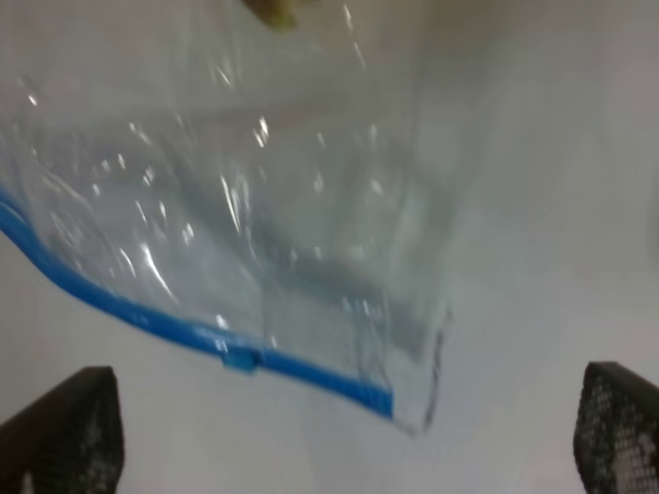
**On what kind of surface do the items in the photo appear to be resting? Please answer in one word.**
Table

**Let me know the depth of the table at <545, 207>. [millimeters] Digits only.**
169

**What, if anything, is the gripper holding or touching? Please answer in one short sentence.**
The gripper does not appear to be holding anything.

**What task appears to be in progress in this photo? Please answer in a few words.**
Handling a zip-top plastic bag

